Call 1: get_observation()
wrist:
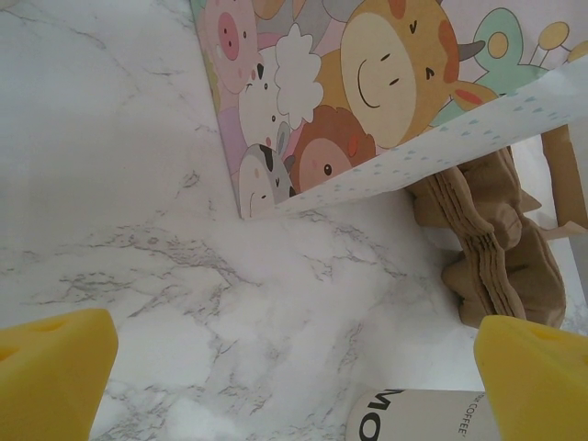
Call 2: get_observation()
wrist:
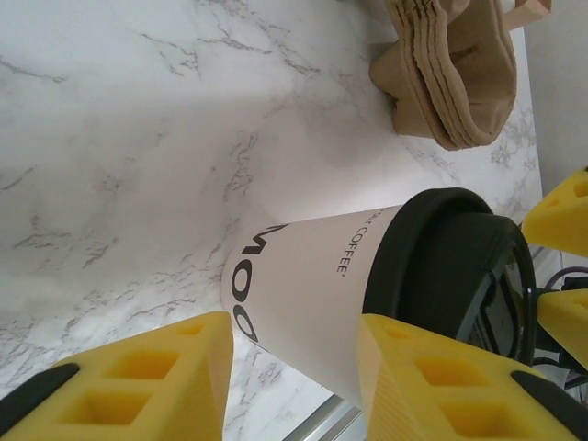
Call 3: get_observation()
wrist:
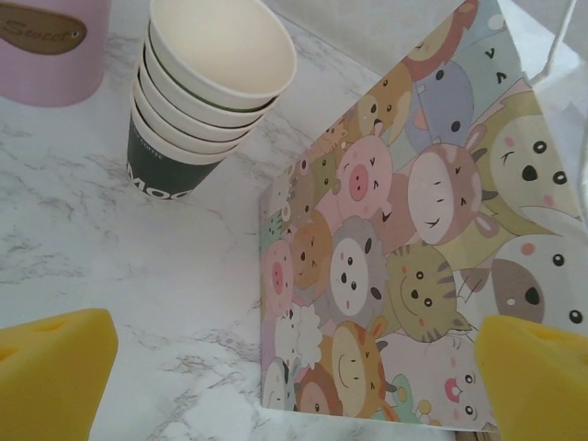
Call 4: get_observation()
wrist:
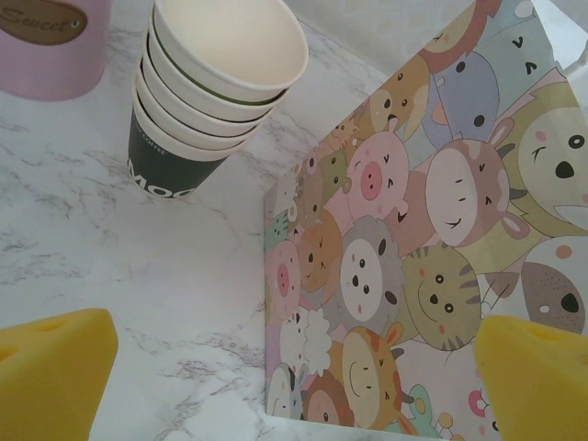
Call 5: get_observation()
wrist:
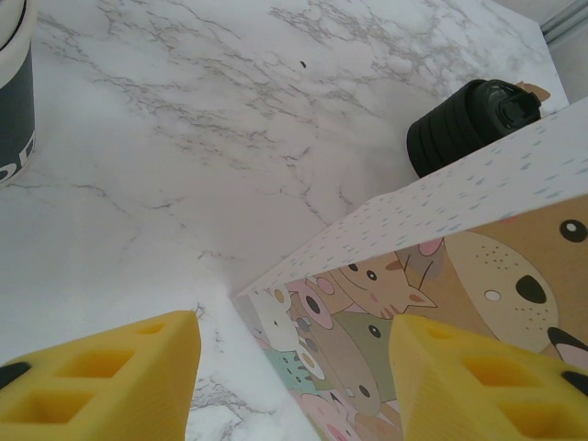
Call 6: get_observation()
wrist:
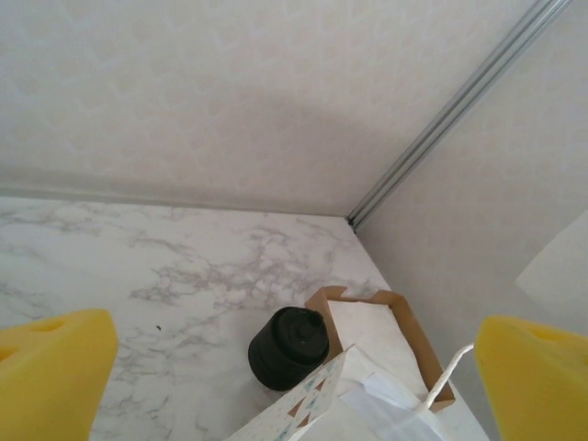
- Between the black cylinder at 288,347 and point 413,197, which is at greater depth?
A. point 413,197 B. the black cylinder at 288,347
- A.
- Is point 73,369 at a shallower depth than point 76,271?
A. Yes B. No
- A.
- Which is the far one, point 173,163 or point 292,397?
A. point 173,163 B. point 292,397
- A.
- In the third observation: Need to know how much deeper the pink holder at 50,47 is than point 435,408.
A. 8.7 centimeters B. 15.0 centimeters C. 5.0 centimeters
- A.
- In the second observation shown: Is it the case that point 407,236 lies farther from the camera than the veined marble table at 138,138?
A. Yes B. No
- B.
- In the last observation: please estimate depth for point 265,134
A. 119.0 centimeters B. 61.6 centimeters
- B.
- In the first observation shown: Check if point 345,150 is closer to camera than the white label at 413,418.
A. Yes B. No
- A.
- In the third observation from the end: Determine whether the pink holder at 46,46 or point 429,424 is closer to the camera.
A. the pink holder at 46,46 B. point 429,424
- B.
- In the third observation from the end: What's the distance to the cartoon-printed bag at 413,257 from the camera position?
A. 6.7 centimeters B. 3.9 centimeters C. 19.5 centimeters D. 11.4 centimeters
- C.
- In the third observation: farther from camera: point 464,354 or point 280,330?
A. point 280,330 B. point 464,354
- A.
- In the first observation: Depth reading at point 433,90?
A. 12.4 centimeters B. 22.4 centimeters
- A.
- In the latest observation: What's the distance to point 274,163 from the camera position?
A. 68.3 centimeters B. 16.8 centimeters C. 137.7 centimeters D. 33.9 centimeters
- A.
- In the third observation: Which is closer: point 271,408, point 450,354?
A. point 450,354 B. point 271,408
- A.
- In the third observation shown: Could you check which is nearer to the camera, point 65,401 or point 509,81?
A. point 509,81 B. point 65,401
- B.
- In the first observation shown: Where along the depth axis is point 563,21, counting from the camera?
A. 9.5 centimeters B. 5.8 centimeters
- A.
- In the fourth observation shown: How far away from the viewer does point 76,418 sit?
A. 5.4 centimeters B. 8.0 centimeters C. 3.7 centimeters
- B.
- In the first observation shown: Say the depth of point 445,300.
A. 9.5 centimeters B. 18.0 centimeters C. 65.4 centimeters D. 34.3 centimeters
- D.
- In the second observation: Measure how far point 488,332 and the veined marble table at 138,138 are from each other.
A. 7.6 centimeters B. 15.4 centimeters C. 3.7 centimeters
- B.
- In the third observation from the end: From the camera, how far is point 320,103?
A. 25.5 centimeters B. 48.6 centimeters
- B.
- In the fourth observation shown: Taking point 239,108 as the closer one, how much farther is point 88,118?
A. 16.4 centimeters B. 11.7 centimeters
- B.
